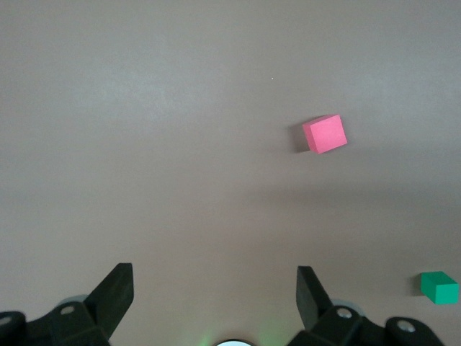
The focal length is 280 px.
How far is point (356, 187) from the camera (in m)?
0.621
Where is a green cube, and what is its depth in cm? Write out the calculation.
Pixel: (441, 288)
Opposite edges: (439, 272), (439, 303)
Span in pixels = 303 - 272 = 31 px
True span ≈ 7.1 cm
Depth = focal length × true span / span in pixels = 280 × 7.1 / 31 = 64.1 cm
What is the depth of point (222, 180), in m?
0.622
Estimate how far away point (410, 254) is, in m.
0.653
